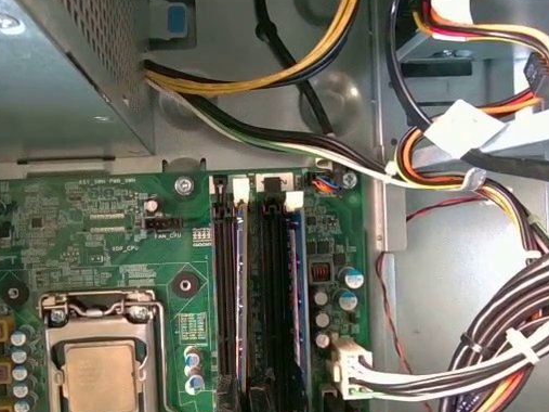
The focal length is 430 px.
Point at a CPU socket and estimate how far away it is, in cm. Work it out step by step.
Location: (96, 375)
Edge pixels: (47, 379), (157, 372)
Size in the image = √((157 − 47)² + (379 − 372)²) = 110 px
Real size ≈ 4.7 cm
Distance = focal length × real size ÷ size in the image = 430 × 4.7 ÷ 110 = 18.4 cm
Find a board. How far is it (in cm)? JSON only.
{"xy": [67, 214], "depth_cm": 18.8}
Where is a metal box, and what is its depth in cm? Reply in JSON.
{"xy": [2, 56], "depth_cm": 7.2}
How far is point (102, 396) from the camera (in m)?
0.18
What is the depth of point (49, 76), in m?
0.08
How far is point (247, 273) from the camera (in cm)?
18.0
